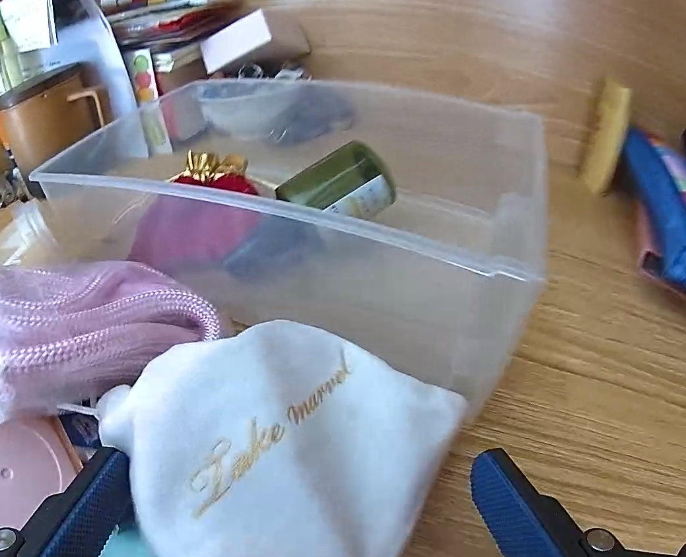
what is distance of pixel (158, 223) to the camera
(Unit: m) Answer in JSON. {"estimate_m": 0.163}
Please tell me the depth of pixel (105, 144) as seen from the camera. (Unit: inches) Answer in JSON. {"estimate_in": 8.9}
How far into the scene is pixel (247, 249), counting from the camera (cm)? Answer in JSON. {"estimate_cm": 15.0}
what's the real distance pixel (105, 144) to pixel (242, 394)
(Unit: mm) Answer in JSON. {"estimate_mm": 219}
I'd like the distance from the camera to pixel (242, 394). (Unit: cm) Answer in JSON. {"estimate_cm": 9.8}
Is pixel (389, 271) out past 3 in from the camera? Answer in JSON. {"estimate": true}
